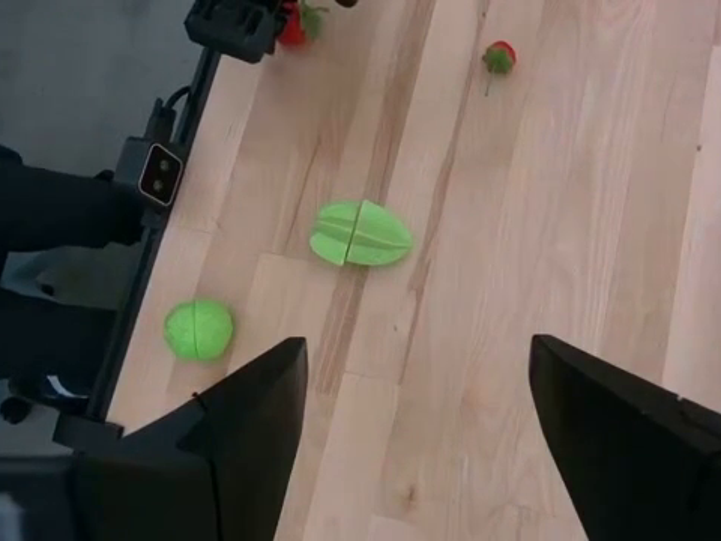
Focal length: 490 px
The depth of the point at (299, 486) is 14.8in.
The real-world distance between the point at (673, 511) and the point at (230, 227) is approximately 15.6in.
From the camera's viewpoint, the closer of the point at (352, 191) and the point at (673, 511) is the point at (673, 511).
